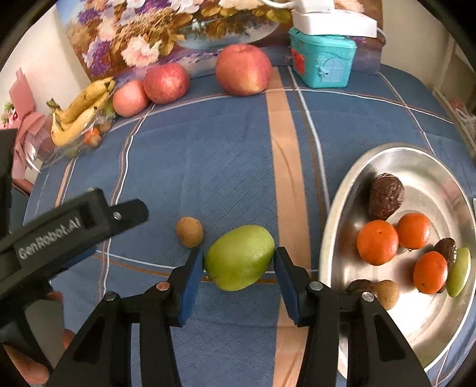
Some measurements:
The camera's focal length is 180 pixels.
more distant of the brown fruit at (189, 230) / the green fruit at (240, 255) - the brown fruit
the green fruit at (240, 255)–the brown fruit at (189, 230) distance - 6 cm
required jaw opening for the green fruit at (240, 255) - 5 cm
